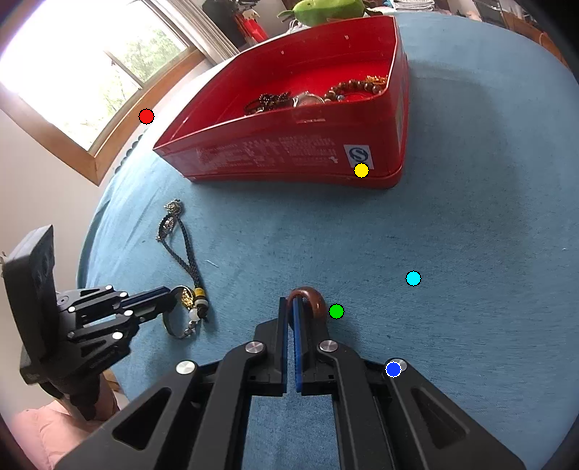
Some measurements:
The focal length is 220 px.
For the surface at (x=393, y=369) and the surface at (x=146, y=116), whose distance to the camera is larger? The surface at (x=146, y=116)
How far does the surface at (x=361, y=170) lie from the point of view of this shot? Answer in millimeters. ~126mm
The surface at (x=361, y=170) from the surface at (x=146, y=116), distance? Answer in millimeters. ~1732mm
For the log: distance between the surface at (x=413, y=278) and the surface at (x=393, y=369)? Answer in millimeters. ~63mm
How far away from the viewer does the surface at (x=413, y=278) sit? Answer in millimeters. ~108mm
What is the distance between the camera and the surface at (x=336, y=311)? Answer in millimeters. ~122mm
